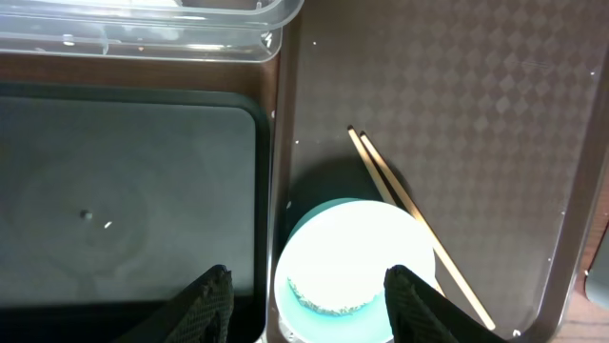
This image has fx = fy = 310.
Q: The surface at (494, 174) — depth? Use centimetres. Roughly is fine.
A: 28 centimetres from the camera.
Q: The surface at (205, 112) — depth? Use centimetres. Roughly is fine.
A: 23 centimetres from the camera.
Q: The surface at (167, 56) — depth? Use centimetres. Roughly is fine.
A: 21 centimetres from the camera.
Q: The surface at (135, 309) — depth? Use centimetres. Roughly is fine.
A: 25 centimetres from the camera.
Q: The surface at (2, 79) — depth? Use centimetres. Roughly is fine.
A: 20 centimetres from the camera.
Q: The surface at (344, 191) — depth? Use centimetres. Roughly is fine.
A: 26 centimetres from the camera.
